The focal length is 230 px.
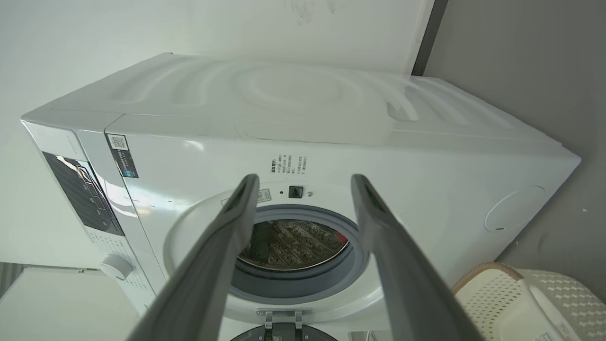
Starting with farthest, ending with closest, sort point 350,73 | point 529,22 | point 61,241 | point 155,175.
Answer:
point 61,241 > point 350,73 > point 529,22 > point 155,175

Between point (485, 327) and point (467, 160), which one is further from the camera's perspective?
point (485, 327)

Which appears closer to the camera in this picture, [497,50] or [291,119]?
[291,119]

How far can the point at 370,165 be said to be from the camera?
12.48 inches

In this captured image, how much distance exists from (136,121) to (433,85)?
72.8 cm

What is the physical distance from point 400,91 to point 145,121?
0.538 m

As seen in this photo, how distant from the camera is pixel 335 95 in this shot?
47.8cm

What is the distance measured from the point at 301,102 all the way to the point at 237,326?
0.569 meters

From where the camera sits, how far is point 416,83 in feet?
2.219

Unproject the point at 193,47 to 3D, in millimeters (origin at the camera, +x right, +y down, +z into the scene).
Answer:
(-355, -398, 763)

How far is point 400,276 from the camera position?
0.066 m

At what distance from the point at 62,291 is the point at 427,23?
2096mm

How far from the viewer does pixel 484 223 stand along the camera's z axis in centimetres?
41.1

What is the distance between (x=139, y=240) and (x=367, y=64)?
826 mm

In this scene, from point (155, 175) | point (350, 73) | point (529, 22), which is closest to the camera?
point (155, 175)

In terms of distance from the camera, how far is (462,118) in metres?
0.445

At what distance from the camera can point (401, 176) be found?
1.092 feet

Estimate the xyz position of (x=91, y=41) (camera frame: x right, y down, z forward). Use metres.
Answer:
(-0.683, -0.410, 0.729)

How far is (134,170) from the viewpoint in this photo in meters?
0.303

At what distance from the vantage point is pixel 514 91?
494mm

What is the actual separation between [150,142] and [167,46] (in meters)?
0.652

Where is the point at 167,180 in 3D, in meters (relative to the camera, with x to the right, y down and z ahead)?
(-0.180, 0.017, 0.314)

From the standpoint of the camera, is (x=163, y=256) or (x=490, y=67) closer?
(x=163, y=256)
